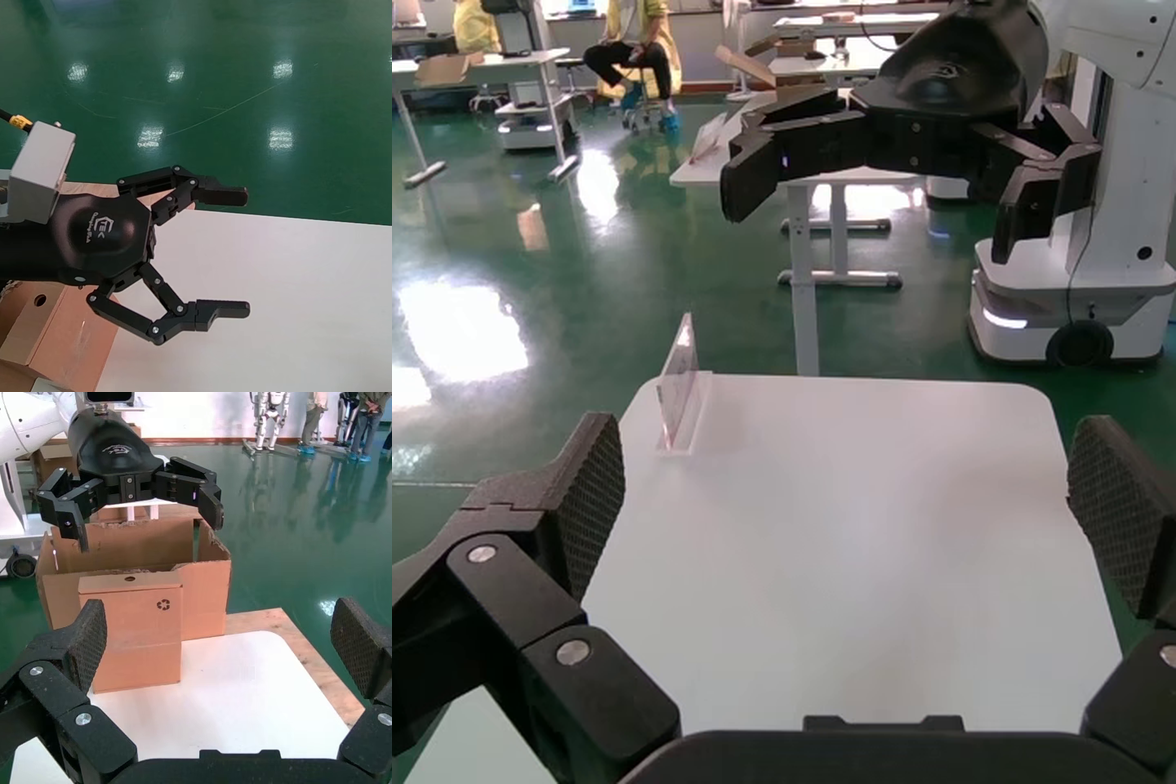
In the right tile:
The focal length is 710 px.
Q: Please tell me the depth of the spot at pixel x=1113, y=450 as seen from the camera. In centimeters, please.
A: 13.8 cm from the camera.
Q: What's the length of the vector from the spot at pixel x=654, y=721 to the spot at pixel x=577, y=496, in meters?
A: It's about 0.061 m.
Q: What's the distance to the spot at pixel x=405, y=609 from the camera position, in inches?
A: That's 4.0 in.
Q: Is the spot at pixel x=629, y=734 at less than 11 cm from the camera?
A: yep
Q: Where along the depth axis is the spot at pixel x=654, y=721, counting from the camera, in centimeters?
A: The camera is 7.7 cm from the spot at pixel x=654, y=721.
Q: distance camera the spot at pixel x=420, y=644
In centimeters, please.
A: Depth: 10.0 cm.
